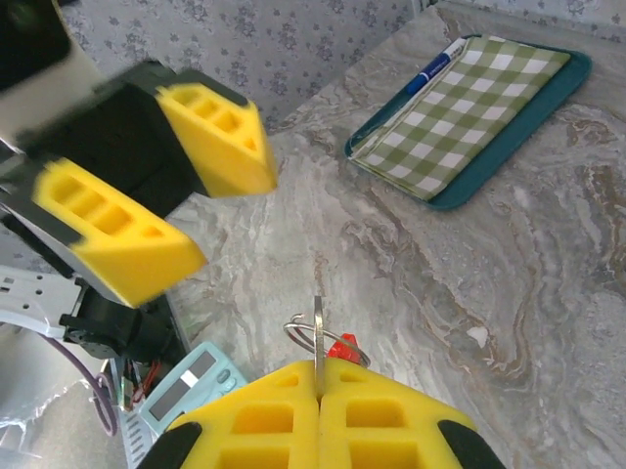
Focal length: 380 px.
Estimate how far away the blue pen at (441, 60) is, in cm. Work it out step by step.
Actual size ≈ 13.3 cm
Edges: (407, 92), (465, 39)
Size in pixels = √((465 - 407)² + (92 - 39)²) = 79 px
Distance = focal length × actual size / size in pixels = 380 × 13.3 / 79 = 64.0 cm
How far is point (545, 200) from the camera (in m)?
0.44
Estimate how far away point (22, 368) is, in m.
0.64
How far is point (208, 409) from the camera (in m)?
0.07
